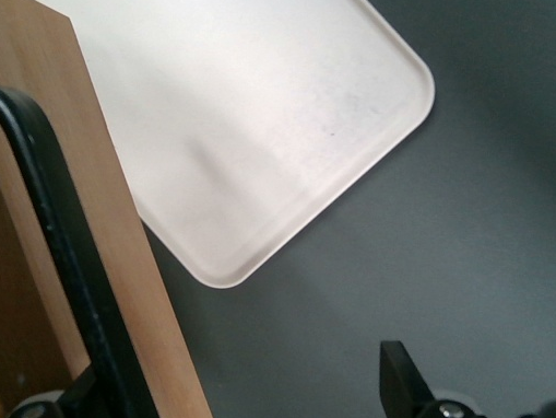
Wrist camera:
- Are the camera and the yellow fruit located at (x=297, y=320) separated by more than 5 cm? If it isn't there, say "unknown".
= unknown
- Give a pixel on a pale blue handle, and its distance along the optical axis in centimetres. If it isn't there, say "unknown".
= unknown
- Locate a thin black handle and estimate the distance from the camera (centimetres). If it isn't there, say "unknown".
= (x=56, y=239), 11 cm
